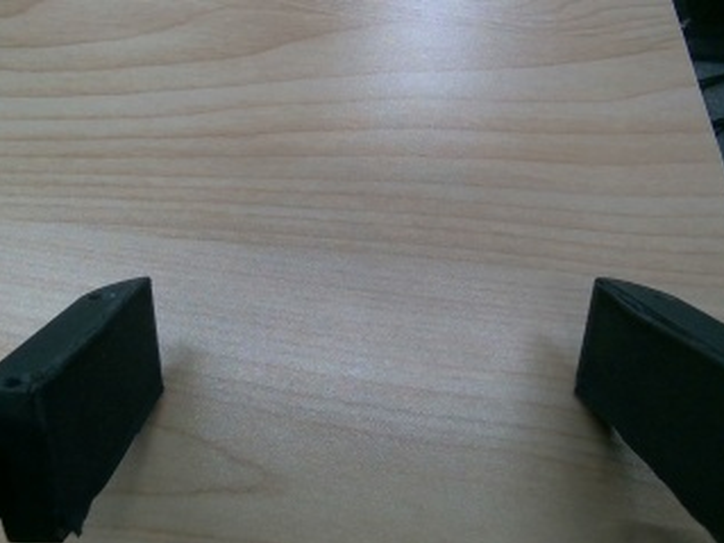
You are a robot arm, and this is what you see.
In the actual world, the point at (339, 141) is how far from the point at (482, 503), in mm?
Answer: Around 90 millimeters.
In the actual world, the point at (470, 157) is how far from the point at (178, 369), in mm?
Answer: Around 88 millimeters.
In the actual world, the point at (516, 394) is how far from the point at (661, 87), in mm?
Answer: Around 104 millimeters.
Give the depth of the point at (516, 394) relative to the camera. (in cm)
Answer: Roughly 10.1 centimeters from the viewpoint.
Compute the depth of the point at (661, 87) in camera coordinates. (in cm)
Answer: I'd say 14.6 centimeters.
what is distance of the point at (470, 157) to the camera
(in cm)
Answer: Its depth is about 13.0 centimeters.
